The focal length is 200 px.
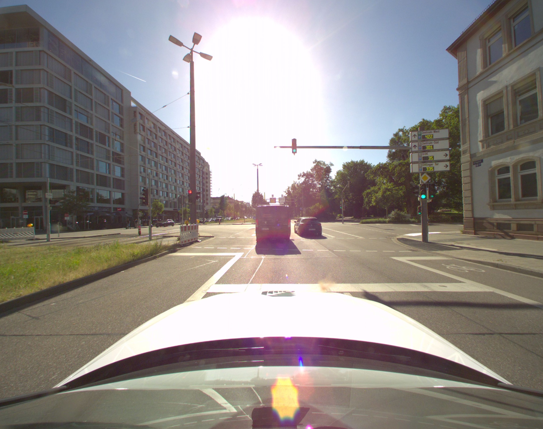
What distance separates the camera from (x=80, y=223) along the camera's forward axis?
38.7 metres

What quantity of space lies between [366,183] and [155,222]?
60522mm

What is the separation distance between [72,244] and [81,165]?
39.0 metres

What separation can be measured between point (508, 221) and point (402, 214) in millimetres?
20344

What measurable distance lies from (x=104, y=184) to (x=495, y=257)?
59.9m

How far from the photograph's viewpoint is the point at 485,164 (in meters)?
11.4

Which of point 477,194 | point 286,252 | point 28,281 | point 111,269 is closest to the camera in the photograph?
point 28,281

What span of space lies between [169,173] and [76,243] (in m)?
61.9

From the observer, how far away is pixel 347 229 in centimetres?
2002

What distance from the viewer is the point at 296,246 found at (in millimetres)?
10389

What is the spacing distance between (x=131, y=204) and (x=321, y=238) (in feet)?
186

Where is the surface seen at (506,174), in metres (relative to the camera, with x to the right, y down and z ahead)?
(12.48, -2.10, 10.51)

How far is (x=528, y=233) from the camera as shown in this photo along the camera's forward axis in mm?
9449

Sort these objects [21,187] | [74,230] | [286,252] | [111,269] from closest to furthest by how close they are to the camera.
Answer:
1. [111,269]
2. [286,252]
3. [74,230]
4. [21,187]

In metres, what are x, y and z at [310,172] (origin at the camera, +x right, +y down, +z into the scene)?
(12.91, -13.83, 66.99)

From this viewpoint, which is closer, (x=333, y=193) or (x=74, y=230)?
(x=74, y=230)

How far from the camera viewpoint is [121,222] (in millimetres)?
50774

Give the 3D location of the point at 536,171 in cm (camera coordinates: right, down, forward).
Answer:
(1224, -194, 910)

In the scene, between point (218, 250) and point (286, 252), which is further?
point (218, 250)

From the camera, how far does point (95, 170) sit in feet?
144

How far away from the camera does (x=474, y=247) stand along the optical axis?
8376 mm

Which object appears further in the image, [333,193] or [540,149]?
[333,193]

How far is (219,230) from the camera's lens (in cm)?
2157
